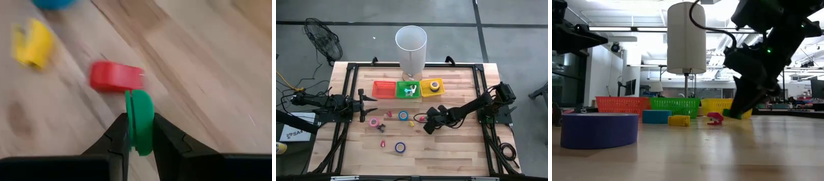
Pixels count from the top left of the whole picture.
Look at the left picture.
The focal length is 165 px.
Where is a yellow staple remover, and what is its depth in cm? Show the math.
Pixel: (34, 43)
Endpoints: (25, 65), (39, 20)
Size in the image = √((39 - 25)² + (65 - 20)²) = 47 px
Actual size ≈ 3.9 cm
Distance = focal length × actual size / size in the image = 165 × 3.9 / 47 = 13.7 cm
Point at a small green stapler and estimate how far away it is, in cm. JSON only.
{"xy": [139, 121], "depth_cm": 9.5}
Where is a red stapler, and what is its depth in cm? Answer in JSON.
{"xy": [113, 76], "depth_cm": 11.3}
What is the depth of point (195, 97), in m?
0.123
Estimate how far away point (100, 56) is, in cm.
14.0
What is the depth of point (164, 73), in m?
0.130
